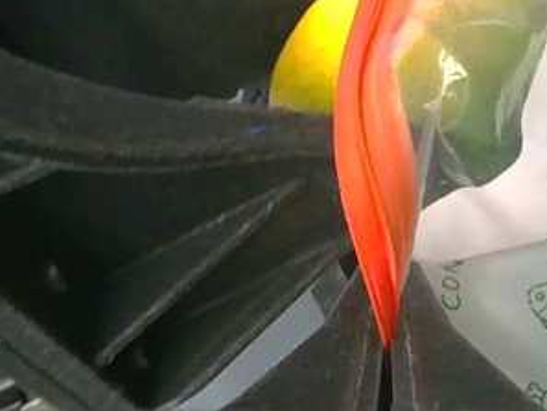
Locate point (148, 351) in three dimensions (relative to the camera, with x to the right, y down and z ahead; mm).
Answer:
(-23, 28, 159)

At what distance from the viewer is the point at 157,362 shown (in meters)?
0.159

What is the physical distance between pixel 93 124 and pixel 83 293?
3.7 centimetres

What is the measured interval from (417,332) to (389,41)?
58mm

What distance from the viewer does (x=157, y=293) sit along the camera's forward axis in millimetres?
143

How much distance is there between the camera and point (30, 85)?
0.379 feet

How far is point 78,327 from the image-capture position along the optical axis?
5.43 inches

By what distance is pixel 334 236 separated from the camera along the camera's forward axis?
0.162m

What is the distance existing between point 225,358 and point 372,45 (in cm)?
6.8

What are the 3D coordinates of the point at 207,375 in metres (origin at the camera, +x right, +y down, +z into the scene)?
(-0.012, 0.033, 0.161)

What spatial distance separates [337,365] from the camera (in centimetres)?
9.3

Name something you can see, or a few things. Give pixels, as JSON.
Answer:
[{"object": "zipper", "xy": [382, 87]}]

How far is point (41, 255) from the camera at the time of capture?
0.442 feet

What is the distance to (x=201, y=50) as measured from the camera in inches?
7.41
